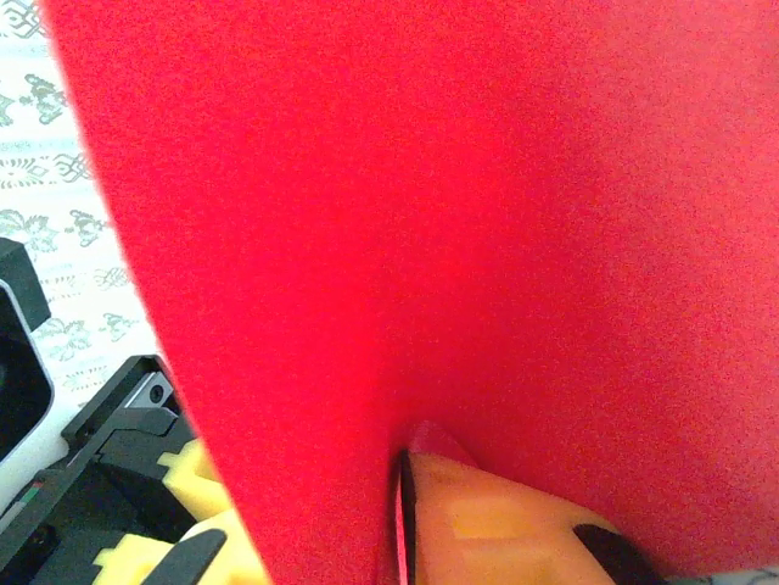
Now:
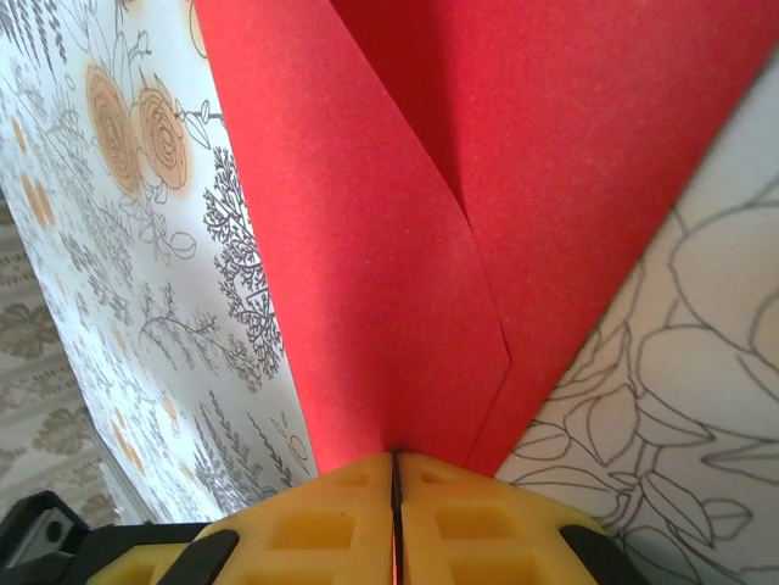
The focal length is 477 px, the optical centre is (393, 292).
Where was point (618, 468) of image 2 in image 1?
out of view
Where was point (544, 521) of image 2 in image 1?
on the gripper
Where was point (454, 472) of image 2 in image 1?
on the gripper
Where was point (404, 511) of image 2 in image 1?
on the gripper
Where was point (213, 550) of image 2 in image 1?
on the gripper
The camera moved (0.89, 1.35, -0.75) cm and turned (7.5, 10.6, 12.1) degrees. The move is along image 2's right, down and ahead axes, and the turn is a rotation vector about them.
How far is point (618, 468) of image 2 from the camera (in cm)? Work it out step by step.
Same point in image 1: out of view, so can't triangulate
Depth ≈ 5.9 cm
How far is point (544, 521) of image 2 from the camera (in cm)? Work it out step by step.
Same point in image 1: it moves with the camera, so can't triangulate
Depth ≈ 6.3 cm
